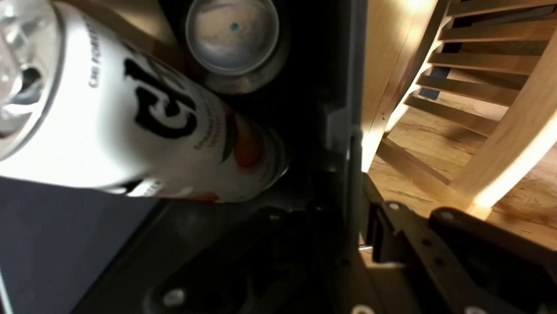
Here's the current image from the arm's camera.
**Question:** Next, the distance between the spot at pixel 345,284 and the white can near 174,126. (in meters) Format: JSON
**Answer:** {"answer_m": 0.091}

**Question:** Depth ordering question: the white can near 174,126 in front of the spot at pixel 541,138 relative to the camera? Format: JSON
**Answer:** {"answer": true}

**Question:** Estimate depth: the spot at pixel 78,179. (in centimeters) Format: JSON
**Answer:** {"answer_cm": 11.1}

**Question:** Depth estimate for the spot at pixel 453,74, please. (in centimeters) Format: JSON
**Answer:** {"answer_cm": 57.6}

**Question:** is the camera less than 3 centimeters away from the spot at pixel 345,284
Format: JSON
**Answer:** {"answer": false}

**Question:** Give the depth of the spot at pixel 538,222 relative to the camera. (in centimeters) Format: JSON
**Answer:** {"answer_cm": 128.9}

